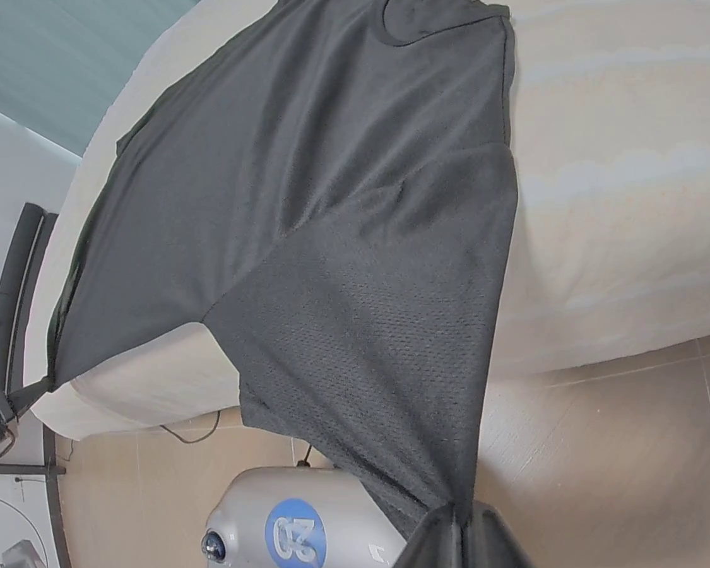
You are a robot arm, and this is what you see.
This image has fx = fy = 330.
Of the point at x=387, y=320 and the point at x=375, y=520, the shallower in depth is the point at x=387, y=320.
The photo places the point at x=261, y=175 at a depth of 24.4 centimetres.
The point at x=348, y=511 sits 29.4 centimetres from the camera.
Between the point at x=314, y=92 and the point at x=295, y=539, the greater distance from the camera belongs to the point at x=295, y=539.
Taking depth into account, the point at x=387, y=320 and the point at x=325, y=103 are 17.8 centimetres apart.
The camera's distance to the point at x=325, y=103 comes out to 22.8 centimetres.
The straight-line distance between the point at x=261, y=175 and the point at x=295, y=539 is 36.7 centimetres.
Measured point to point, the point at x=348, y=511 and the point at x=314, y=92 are 37.8 centimetres apart.
